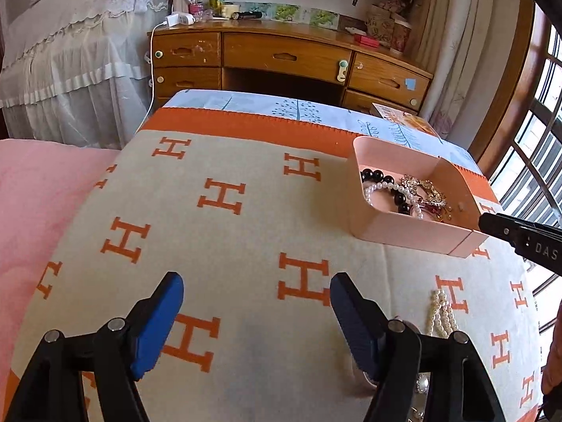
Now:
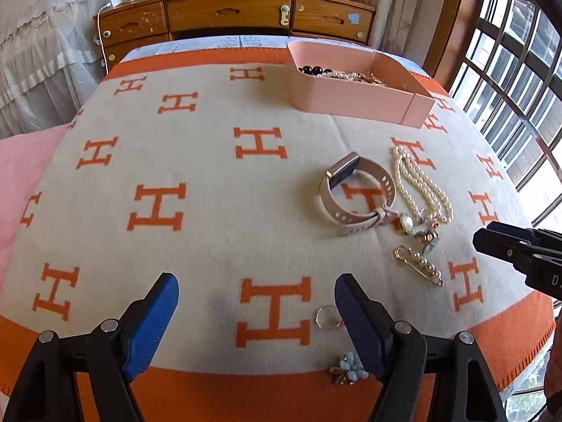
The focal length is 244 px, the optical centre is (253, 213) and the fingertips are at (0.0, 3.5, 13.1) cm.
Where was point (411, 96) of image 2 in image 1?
[468, 233]
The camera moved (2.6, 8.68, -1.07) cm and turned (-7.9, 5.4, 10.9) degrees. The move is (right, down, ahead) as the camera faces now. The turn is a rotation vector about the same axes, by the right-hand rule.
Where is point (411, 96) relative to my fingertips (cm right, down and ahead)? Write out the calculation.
In image 1: (468, 233)
Lens distortion: too large to triangulate
Depth by eye ≈ 21.4 cm
Right of the camera ≈ 18.3 cm
Down from the camera ≈ -13.5 cm
From the fingertips = (right, down, depth) - fingertips = (18.3, -13.5, 21.4) - (0.0, 3.5, 13.1) = (18.3, -17.0, 8.3) cm
Between the fingers? no
